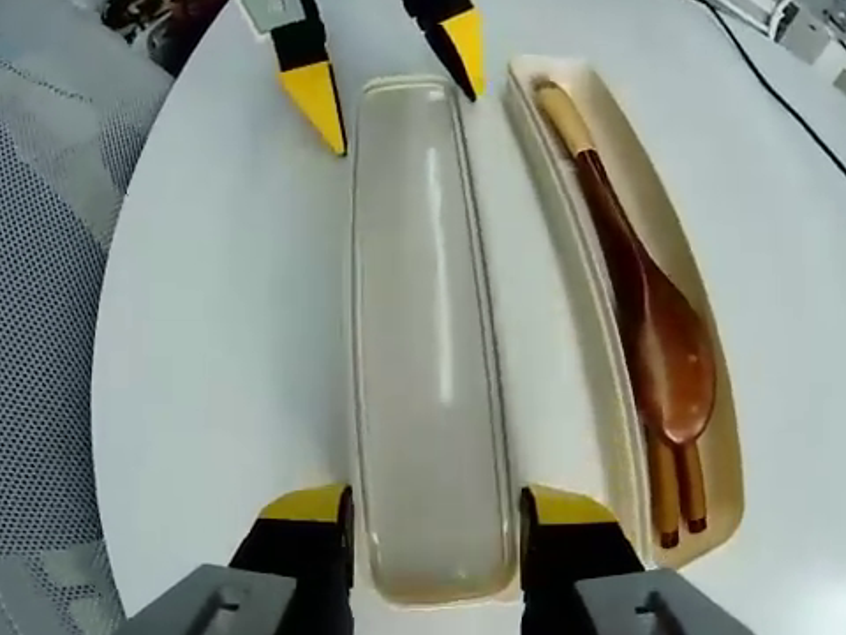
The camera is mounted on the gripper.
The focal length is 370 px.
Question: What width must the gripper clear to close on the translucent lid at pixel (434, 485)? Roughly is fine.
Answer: Around 50 mm.

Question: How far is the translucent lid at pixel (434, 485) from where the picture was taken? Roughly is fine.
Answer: Around 119 mm.

